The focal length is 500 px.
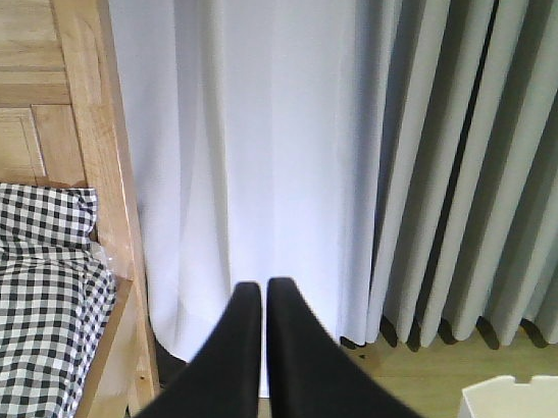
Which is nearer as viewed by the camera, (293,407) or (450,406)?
(293,407)

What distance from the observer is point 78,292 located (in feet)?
2.392

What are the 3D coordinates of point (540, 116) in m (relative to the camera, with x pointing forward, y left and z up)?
(1.045, -0.528, 0.188)

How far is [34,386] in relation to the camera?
24.15 inches

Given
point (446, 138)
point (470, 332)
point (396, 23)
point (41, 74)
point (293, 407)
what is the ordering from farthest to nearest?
point (470, 332) > point (446, 138) > point (396, 23) > point (41, 74) > point (293, 407)

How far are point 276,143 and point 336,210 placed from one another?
0.590 feet

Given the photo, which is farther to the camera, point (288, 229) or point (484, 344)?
point (484, 344)

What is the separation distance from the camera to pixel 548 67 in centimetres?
99.0

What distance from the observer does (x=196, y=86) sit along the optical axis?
0.897 meters

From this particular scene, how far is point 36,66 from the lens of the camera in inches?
29.50

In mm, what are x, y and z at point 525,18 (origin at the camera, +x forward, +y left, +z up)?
(988, -476, 368)

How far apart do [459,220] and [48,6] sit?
0.909 meters

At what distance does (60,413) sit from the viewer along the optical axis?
617 millimetres

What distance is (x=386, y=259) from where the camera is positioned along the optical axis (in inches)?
47.38

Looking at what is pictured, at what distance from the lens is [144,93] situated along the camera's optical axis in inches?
35.55

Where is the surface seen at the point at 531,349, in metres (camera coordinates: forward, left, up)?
(1.399, -0.672, -0.372)

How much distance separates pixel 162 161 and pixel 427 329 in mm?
800

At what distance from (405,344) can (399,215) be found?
0.440 meters

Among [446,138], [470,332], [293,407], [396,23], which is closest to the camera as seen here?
[293,407]

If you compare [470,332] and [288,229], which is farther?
[470,332]

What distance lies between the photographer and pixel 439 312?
1.288 metres

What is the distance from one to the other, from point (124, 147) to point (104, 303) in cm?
26.1
